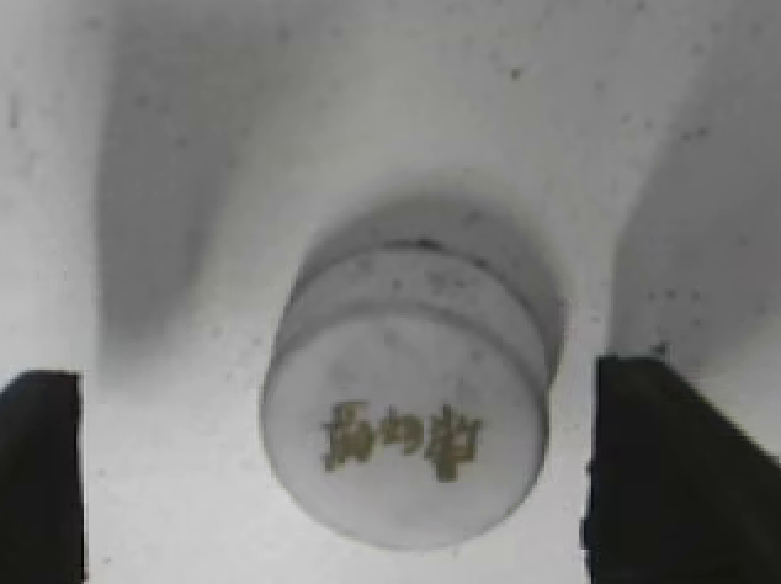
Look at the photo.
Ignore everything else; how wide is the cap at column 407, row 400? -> ~3 centimeters
